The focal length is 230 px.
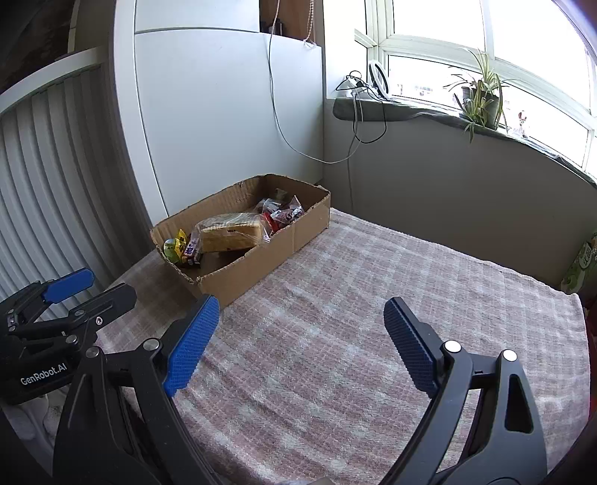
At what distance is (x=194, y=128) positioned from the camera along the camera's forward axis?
369 mm

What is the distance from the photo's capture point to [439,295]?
261mm

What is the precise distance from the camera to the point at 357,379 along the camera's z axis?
0.187 metres

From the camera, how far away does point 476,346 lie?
19.0 centimetres

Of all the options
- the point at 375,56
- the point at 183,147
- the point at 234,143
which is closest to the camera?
the point at 183,147

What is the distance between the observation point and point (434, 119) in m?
0.534

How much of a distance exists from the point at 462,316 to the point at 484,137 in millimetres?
562

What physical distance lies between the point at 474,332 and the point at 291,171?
2.060 feet

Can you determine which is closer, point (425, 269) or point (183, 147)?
point (425, 269)

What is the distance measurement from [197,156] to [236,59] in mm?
234

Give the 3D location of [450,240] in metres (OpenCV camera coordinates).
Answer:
(0.525, 0.017, 0.676)

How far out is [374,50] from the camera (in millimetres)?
990

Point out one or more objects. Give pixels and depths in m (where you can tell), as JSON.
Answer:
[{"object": "checked pink cloth", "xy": [355, 317], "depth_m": 0.250}, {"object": "potted plant", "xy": [481, 99]}]

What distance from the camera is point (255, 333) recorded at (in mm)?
235

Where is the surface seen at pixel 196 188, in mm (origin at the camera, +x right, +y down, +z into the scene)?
(-208, -95, 424)

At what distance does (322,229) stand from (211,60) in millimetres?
396

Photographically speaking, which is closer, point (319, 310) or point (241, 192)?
point (319, 310)

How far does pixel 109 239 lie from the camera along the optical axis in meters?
0.382
